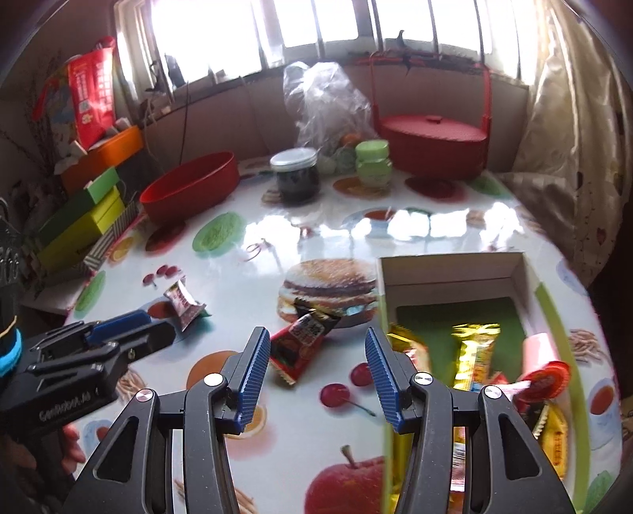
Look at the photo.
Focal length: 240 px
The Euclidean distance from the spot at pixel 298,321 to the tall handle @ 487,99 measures 501 millimetres.
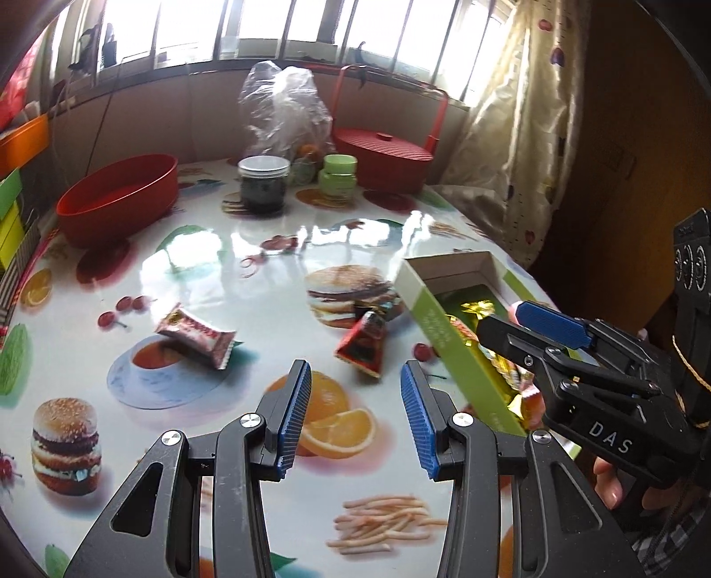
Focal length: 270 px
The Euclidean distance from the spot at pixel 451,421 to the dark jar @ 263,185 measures 347 millimetres.
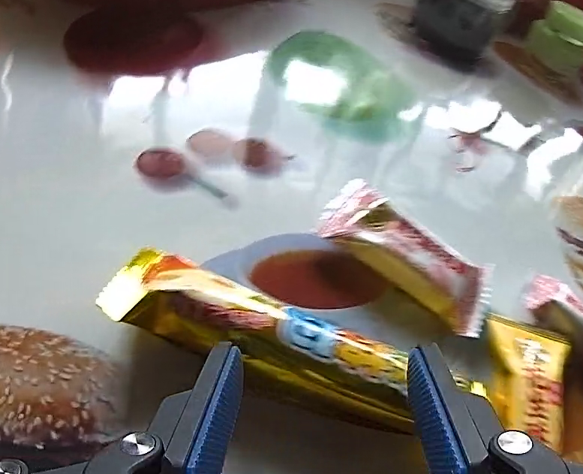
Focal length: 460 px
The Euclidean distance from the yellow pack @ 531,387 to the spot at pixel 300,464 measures 85 millimetres.
